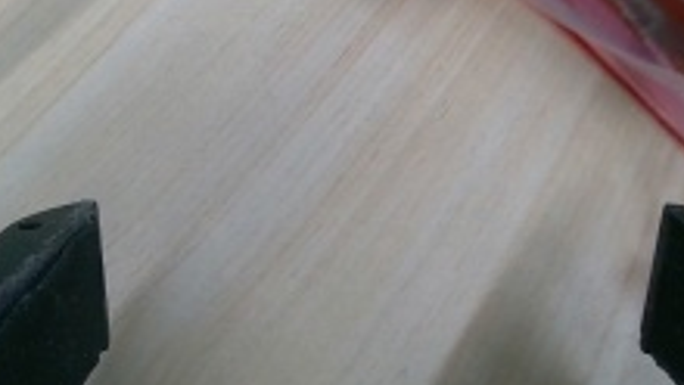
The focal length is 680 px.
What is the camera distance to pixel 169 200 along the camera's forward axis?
11.6cm

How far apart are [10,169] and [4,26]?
31 mm

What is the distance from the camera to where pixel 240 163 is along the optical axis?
121 millimetres

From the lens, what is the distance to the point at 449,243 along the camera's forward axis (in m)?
0.120

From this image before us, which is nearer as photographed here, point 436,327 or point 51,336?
point 51,336

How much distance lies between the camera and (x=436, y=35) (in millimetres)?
138

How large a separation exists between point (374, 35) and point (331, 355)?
0.211 feet

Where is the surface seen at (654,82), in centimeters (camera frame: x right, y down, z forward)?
(6.2, -2.2, 13.6)

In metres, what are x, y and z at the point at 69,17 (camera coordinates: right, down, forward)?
(-0.053, -0.034, 0.128)

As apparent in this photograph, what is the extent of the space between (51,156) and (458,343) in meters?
0.077

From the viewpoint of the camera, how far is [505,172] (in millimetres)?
127

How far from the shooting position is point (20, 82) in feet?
0.399

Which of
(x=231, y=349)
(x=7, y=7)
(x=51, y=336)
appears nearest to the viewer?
(x=51, y=336)

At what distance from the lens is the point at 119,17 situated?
13.0cm

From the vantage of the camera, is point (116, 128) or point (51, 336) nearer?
point (51, 336)

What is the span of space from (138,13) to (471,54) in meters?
0.067

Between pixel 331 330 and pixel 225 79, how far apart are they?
52mm

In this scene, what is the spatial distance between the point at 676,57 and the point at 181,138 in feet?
0.318

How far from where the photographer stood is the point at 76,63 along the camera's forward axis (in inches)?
4.91

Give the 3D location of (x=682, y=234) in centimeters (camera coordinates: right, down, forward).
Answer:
(4.4, 0.5, 8.8)

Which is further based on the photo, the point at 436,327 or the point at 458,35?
the point at 458,35

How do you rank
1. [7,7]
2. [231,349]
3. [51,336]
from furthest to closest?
1. [7,7]
2. [231,349]
3. [51,336]

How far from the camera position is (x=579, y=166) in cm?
13.0
